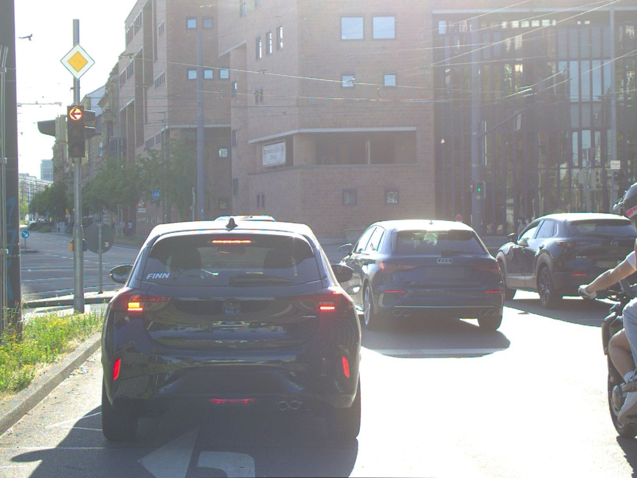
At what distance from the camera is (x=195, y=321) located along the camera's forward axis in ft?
27.7

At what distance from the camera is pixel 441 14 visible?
255ft

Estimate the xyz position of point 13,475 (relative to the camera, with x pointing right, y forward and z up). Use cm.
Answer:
(-177, 791, -137)

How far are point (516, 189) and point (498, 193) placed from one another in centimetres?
653

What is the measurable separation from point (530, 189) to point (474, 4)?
432 inches

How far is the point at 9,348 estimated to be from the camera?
13.4 meters

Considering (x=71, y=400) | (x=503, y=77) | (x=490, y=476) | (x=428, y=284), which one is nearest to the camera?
(x=490, y=476)

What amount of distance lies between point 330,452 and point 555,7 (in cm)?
7149

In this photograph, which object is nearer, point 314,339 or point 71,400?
point 314,339

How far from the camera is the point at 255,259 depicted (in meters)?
8.84

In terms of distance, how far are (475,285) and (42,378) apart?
6.87 meters

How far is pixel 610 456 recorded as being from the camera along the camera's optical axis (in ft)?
28.5

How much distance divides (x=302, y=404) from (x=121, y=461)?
3.90 feet

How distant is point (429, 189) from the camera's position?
77890 mm

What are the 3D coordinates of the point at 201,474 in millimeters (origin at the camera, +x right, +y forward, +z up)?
(-680, 7930, -1358)

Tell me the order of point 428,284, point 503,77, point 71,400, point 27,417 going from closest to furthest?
1. point 27,417
2. point 71,400
3. point 428,284
4. point 503,77

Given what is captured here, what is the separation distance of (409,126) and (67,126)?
5765 cm

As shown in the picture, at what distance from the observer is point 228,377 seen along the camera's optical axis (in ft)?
27.6

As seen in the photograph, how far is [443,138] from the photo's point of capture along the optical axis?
255 feet

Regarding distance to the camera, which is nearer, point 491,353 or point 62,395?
point 62,395

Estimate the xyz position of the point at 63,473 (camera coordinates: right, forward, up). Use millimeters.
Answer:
(-1502, 8033, -1374)

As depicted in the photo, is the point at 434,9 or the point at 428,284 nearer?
the point at 428,284

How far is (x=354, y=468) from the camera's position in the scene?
823 cm
